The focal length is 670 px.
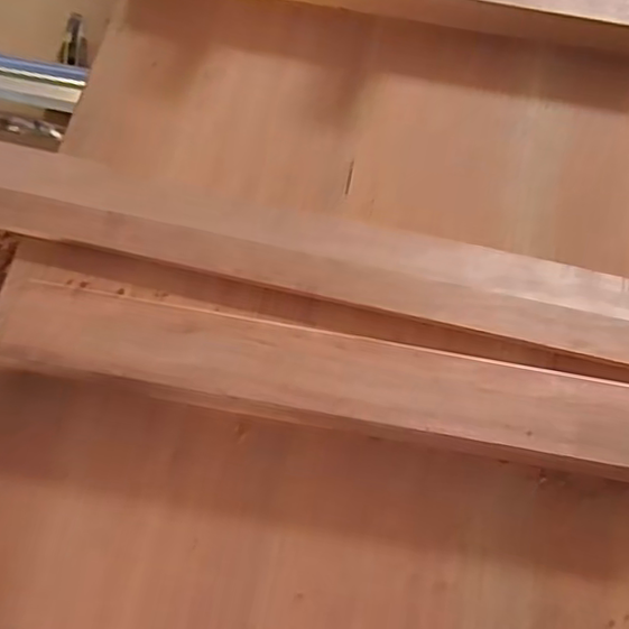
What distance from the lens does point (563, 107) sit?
0.703m

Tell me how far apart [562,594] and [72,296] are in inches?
18.34

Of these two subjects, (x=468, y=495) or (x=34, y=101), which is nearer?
(x=468, y=495)

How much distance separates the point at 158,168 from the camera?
2.218ft

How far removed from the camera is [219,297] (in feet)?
2.038

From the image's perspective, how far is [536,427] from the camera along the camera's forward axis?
526mm

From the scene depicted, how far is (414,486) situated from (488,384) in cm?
10.4

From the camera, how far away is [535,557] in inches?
20.63

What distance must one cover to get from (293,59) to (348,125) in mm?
108

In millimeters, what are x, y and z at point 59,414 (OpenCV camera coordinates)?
(-207, 82, 565)

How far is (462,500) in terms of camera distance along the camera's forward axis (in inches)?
21.21

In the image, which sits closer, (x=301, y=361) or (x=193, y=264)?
(x=301, y=361)

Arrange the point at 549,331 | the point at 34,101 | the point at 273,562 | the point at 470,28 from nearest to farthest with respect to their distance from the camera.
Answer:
1. the point at 273,562
2. the point at 549,331
3. the point at 470,28
4. the point at 34,101

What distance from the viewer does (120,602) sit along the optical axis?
519 millimetres

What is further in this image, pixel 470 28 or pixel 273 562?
pixel 470 28

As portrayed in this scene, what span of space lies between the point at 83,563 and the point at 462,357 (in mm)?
342

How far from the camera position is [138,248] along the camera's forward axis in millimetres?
640

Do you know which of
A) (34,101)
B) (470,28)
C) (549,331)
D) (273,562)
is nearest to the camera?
(273,562)

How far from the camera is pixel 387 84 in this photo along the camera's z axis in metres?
0.718

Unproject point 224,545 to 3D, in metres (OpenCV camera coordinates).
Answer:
(-0.071, 0.185, 0.536)

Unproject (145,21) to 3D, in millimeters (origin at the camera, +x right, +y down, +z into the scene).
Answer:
(-182, -317, 762)

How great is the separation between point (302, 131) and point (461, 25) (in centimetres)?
20.2

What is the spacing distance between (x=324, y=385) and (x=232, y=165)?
0.850 ft
